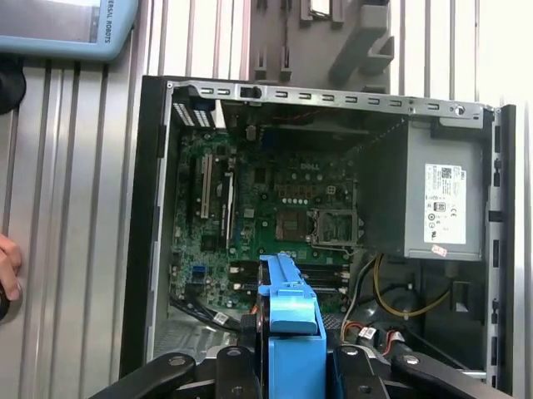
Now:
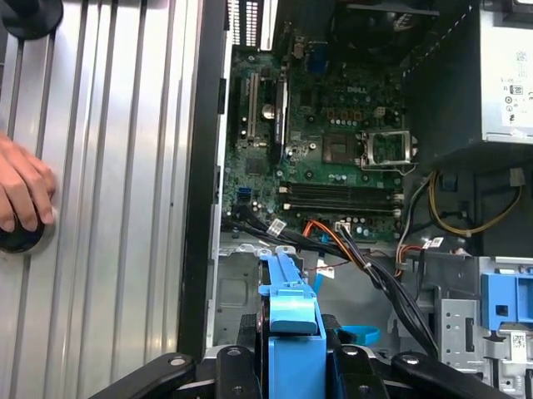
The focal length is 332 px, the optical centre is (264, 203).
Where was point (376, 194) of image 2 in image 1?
[325, 270]
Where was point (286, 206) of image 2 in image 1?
[236, 286]
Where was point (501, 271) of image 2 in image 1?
hidden
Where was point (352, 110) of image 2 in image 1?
[304, 188]
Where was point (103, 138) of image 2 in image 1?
[67, 213]
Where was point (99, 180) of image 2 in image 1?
[63, 254]
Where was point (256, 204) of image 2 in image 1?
[209, 281]
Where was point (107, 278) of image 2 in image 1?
[72, 348]
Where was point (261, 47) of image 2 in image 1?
[217, 126]
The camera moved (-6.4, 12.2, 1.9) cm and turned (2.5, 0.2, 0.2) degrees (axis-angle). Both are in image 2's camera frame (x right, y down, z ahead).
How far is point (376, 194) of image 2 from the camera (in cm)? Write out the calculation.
Same point in image 1: (325, 270)
Lens distortion: small
Without the rotation = (325, 270) rotated by (-2.5, -0.2, -0.2) degrees = (325, 285)
Parallax in y = 285 − 194 = 91 px
Pixels from centre = 285 − 203 = 82 px
Depth = (focal length × move down − pixels from centre × move ahead) / parallax = (332 × 12.2 − 82 × 1.9) / 91 = (4050.4 − 155.8) / 91 = 3894.6 / 91 = 42.8 cm
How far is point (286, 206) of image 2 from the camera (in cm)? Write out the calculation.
Same point in image 1: (236, 286)
Lens distortion: small
Without the rotation = (236, 286) rotated by (-2.5, -0.2, -0.2) degrees = (235, 302)
Parallax in y = 302 − 206 = 96 px
Pixels from centre = 302 − 203 = 99 px
Depth = (focal length × move down − pixels from centre × move ahead) / parallax = (332 × 12.2 − 99 × 1.9) / 96 = (4050.4 − 188.1) / 96 = 3862.3 / 96 = 40.2 cm
